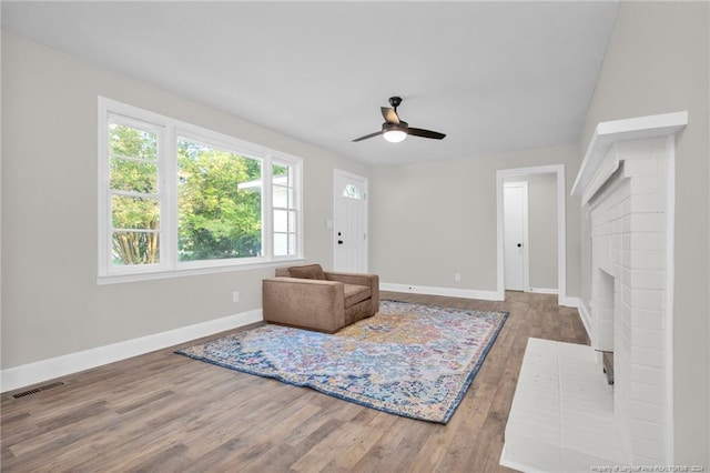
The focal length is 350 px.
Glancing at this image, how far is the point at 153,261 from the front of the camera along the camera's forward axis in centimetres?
335

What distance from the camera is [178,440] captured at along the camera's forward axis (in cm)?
180

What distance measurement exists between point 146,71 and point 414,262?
498cm

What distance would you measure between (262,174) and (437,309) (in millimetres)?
3022

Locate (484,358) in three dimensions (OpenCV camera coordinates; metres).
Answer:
(1.11, 1.04, 2.98)

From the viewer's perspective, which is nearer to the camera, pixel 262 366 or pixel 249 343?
pixel 262 366

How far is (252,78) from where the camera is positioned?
3.09 meters

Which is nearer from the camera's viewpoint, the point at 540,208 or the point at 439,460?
the point at 439,460

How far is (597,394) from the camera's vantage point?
2.17 metres

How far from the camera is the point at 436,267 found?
20.7 ft

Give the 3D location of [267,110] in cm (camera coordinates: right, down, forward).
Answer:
(-97, -140, 386)

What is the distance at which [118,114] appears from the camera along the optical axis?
3057mm

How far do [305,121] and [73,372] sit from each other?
330cm

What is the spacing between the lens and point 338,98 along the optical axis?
353cm

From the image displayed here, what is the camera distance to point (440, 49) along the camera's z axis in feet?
8.54

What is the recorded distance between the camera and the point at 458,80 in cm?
312

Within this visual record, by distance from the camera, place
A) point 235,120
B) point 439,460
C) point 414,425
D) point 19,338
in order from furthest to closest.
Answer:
point 235,120 → point 19,338 → point 414,425 → point 439,460

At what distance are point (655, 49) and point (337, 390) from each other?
252 centimetres

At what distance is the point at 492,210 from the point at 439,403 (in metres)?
4.33

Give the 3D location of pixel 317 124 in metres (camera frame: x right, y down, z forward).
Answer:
(-0.47, -1.40, 4.35)

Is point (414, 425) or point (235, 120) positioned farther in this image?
point (235, 120)

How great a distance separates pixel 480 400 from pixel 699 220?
5.28ft

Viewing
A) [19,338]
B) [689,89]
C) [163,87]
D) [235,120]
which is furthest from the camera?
[235,120]
